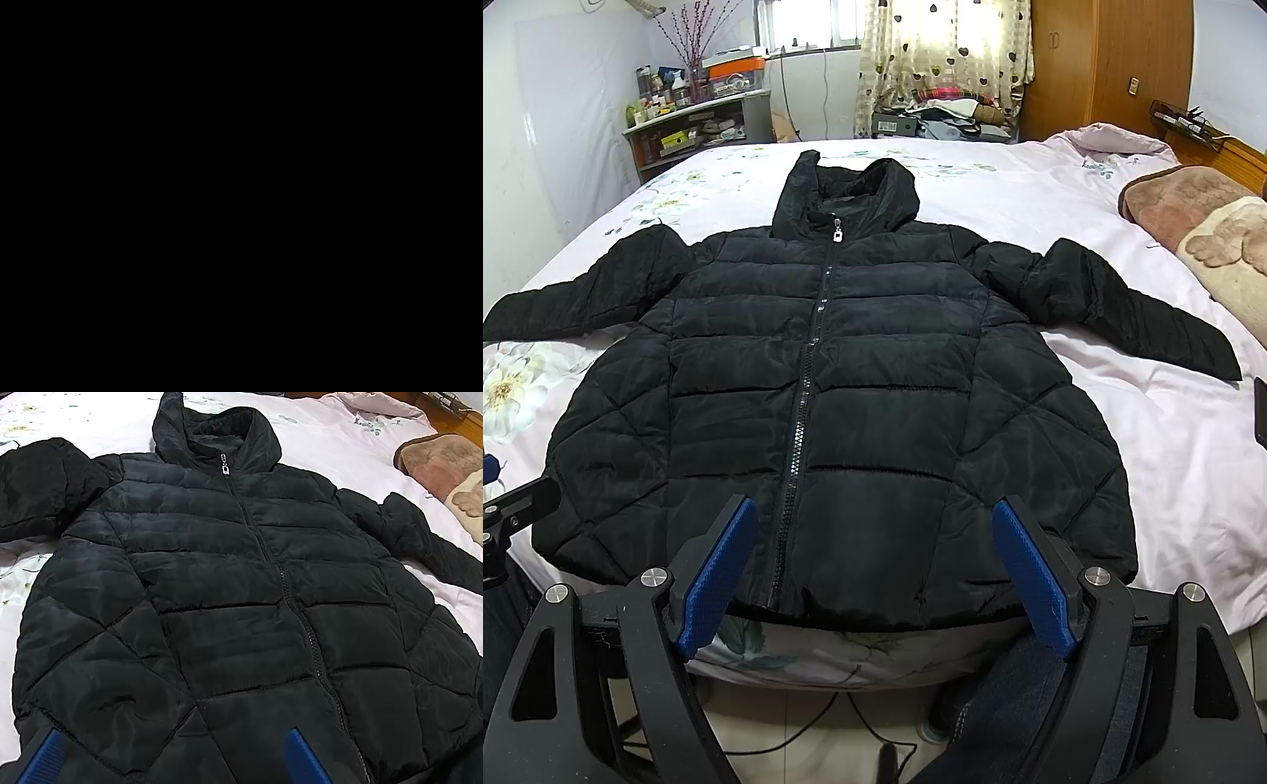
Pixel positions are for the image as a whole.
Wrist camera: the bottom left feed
distance camera the black quilted hooded jacket at (229, 607)
A: 23.1 inches B: 89.4 inches C: 11.8 inches D: 45.5 inches
C

distance camera point (152, 569)
A: 25.2 inches B: 12.0 inches
B

distance camera point (387, 640)
A: 25.7 inches B: 52.6 inches C: 12.5 inches D: 6.1 inches
C

